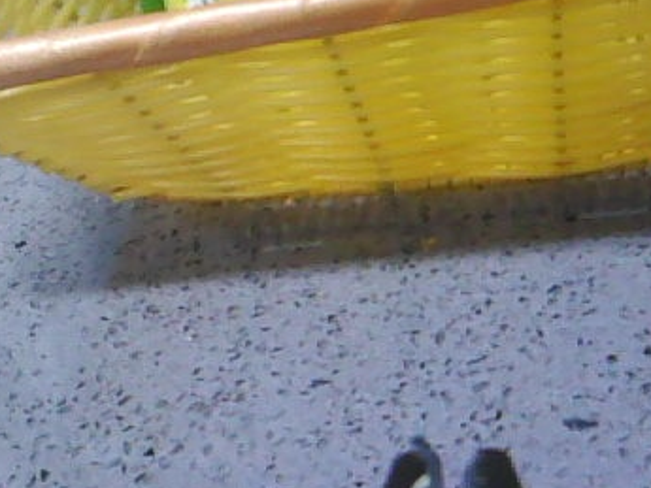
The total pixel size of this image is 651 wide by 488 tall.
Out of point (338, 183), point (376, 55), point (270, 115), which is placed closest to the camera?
point (376, 55)

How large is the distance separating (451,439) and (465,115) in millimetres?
72

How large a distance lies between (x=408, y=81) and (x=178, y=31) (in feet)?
0.152

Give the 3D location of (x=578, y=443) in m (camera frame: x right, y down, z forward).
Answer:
(0.047, 0.037, 0.168)

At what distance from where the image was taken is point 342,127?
8.22 inches

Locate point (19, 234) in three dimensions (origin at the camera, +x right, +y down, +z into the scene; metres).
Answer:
(-0.084, -0.002, 0.271)

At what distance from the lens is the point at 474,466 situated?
0.107 metres

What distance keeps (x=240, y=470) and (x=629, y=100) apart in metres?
0.112

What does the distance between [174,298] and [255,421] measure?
0.166 ft

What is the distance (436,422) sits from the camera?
0.180m

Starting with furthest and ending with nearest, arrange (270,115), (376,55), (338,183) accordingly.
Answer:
(338,183), (270,115), (376,55)

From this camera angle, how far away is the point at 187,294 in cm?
23.1

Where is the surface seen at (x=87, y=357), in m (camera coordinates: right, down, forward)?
(-0.054, 0.026, 0.222)

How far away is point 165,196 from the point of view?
0.819 feet

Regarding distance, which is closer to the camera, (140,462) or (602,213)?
(140,462)

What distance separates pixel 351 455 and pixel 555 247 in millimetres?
71

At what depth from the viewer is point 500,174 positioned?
8.86 inches

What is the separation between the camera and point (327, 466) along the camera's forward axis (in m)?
0.179

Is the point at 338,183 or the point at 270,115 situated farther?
the point at 338,183

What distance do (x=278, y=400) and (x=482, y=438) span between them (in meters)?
0.045

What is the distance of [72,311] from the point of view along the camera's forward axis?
0.237m

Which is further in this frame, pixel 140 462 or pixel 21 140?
pixel 21 140

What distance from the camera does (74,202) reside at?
10.97 inches
